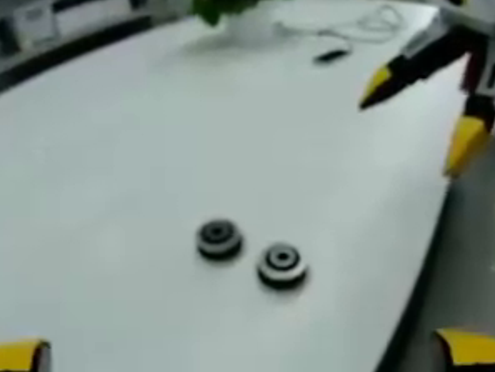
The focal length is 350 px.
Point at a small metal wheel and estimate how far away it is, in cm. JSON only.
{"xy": [217, 239], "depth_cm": 31.6}
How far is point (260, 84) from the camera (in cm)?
67.8
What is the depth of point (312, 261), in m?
0.31
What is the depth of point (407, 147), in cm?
44.0
